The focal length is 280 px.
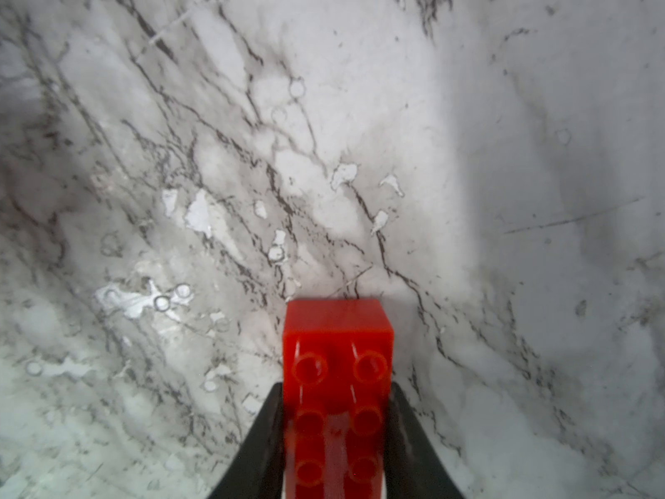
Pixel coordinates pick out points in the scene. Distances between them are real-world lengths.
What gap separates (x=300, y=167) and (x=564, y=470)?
17.4cm

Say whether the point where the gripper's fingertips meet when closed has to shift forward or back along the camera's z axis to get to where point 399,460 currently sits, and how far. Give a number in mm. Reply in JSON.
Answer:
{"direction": "back", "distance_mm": 24}

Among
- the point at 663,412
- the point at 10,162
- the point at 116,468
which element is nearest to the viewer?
the point at 10,162

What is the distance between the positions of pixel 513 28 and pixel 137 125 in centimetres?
11.6

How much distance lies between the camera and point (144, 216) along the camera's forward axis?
8.6 cm

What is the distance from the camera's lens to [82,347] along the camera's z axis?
9.4 centimetres

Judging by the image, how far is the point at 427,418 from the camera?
4.54 inches

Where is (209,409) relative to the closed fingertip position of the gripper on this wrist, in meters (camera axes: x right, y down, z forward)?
(-0.047, 0.006, 0.007)

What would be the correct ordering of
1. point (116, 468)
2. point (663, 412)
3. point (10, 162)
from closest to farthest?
point (10, 162)
point (116, 468)
point (663, 412)

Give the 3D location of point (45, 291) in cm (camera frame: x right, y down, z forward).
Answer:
(-8.9, 1.2, 8.8)

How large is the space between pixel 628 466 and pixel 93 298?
0.238 m

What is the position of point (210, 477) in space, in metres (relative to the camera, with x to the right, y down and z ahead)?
(-0.047, 0.082, 0.111)

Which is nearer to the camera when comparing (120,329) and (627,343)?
(120,329)

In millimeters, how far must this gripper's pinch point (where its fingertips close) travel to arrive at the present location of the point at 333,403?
17

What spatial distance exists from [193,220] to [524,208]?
0.369 feet

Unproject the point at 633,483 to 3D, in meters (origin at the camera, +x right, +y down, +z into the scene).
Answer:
(0.148, 0.107, 0.137)

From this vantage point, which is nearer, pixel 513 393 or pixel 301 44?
pixel 301 44

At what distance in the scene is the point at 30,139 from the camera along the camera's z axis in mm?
78

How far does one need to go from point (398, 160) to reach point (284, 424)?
8.3 cm

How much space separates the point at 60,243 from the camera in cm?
8.5

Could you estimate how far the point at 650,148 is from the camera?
0.097 m

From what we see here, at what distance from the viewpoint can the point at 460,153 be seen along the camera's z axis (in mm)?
91

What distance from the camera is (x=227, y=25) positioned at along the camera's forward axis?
7.6cm

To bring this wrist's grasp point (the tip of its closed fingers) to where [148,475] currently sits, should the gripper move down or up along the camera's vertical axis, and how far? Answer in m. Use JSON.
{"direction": "down", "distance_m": 0.031}

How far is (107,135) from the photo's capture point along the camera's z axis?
8.0cm

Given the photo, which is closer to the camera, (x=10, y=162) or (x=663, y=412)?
(x=10, y=162)
